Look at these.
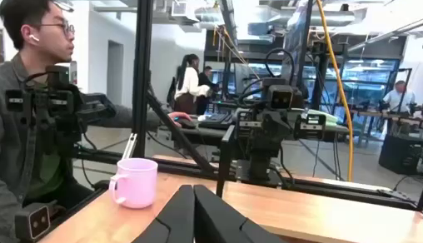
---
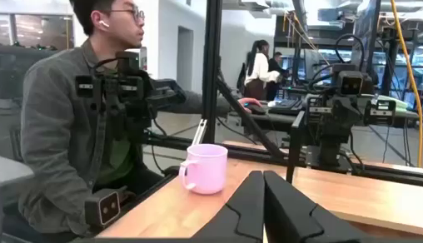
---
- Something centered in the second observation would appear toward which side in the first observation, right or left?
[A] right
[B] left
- B
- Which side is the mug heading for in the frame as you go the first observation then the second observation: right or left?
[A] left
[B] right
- B
